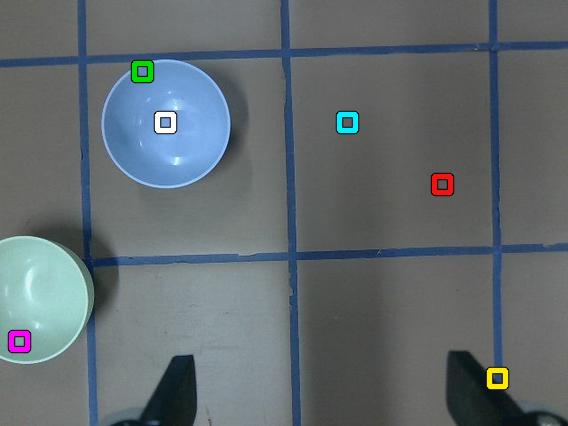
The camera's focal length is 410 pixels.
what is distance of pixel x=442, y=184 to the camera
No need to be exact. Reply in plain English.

The camera is 484 mm from pixel x=442, y=184.

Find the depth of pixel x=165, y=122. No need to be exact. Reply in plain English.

Estimated at 480 mm.

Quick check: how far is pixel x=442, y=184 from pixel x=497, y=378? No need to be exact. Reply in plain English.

roughly 239 mm

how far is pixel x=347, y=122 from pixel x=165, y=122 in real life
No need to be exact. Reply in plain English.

It's about 213 mm.

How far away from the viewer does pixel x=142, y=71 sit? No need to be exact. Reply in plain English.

Roughly 437 mm from the viewpoint.

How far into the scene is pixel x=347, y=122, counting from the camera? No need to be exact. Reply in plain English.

Roughly 485 mm.

